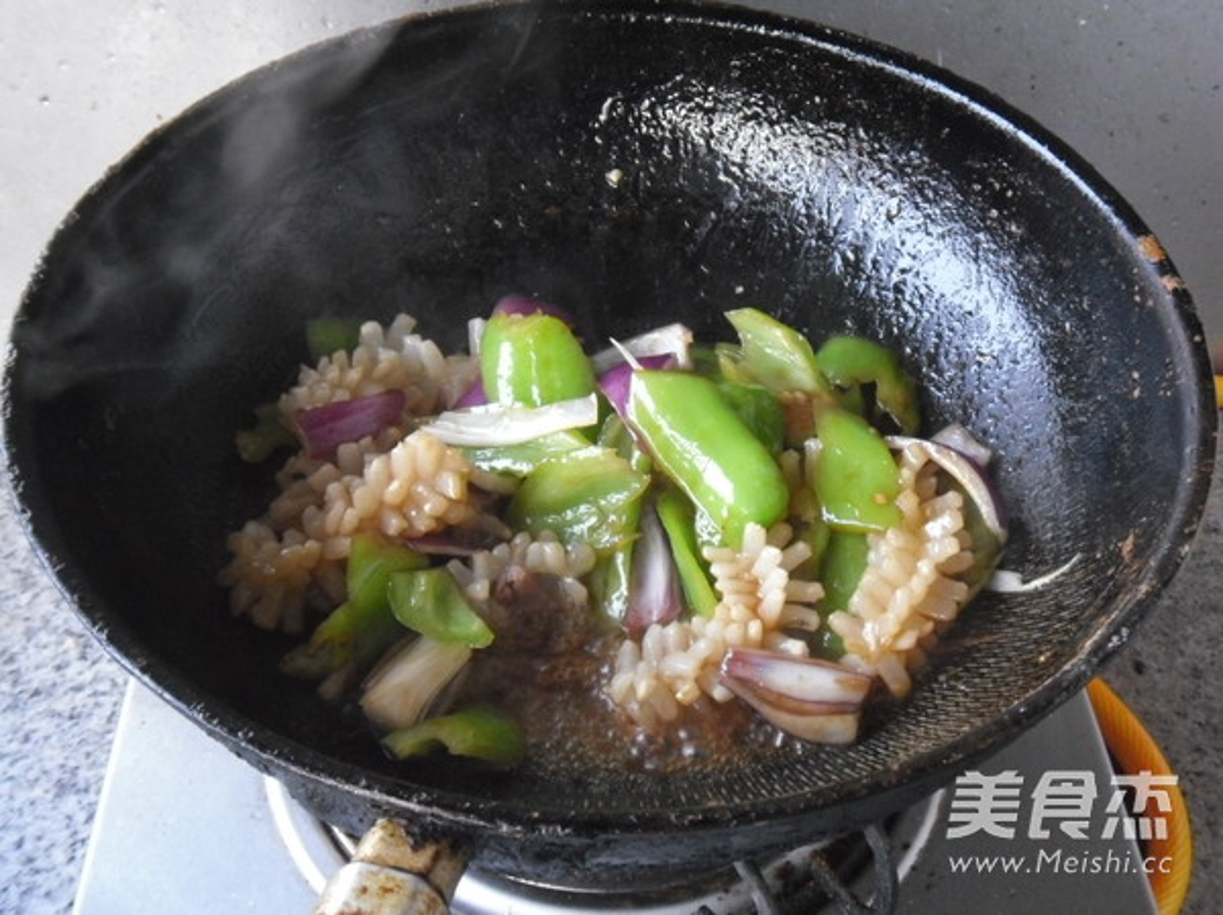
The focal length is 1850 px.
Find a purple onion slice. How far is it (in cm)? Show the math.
Pixel: (653, 579)
Opposite edges: (643, 634), (653, 508)
Apparent size = √((653 − 643)² + (634 − 508)²) = 126 px
Real size ≈ 3.3 cm
Distance = focal length × real size / apparent size = 1850 × 3.3 / 126 = 48.5 cm
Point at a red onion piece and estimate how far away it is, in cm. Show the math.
Pixel: (798, 679)
Opposite edges: (722, 663), (867, 693)
Apparent size = √((867 − 722)² + (693 − 663)²) = 148 px
Real size ≈ 3.6 cm
Distance = focal length × real size / apparent size = 1850 × 3.6 / 148 = 45.0 cm
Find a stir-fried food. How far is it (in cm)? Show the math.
Pixel: (606, 524)
Opposite edges: (239, 530), (1003, 530)
Apparent size = 1003 − 239 = 764 px
Real size ≈ 19.9 cm
Distance = focal length × real size / apparent size = 1850 × 19.9 / 764 = 48.2 cm
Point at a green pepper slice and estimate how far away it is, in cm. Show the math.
Pixel: (708, 451)
Opposite edges: (639, 371), (771, 524)
Apparent size = √((771 − 639)² + (524 − 371)²) = 202 px
Real size ≈ 5.3 cm
Distance = focal length × real size / apparent size = 1850 × 5.3 / 202 = 48.5 cm
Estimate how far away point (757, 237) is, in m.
0.544
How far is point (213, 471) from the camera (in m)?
0.494
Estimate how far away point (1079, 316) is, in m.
0.481
